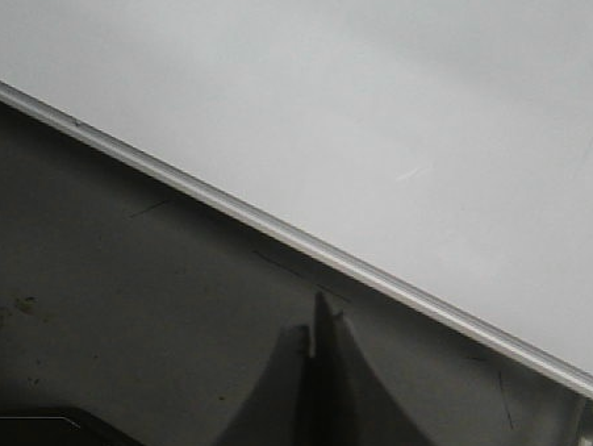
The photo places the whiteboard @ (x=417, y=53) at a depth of 15 in.
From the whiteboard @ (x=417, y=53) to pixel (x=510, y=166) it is 4 in.
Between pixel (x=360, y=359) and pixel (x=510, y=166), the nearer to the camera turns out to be pixel (x=360, y=359).
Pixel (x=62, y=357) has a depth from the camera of 45 in.
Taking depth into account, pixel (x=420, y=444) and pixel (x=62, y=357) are 46 in apart.
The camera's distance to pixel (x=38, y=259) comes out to 48 in.
